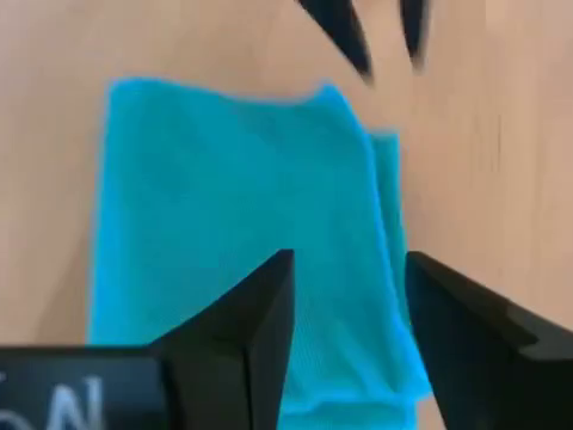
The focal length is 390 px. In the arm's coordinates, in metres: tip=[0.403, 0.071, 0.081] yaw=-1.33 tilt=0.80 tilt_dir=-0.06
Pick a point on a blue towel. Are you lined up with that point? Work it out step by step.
Blue towel: pixel (244, 178)
Where the gripper would land, going straight down: (284, 321)
Gap right in the image ≈ -0.026 m
Gap up in the image ≈ 0.068 m
Image right, in the arm's axes = (cos(yaw), sin(yaw)) = (cos(-1.33), sin(-1.33)) = (0.238, -0.971)
Image up, in the arm's axes = (-sin(yaw), cos(yaw)) = (0.971, 0.238)
Move = gap right * image right + gap up * image up = -0.026 * (0.238, -0.971) + 0.068 * (0.971, 0.238) = (0.060, 0.041) m
New position = tip + move = (0.403, 0.071) + (0.060, 0.041) = (0.463, 0.112) m
Length of the move = sqrt(0.060^2 + 0.041^2) = 0.073 m
Lined up (within 0.02 m)? 0.073 >= 0.02, so no
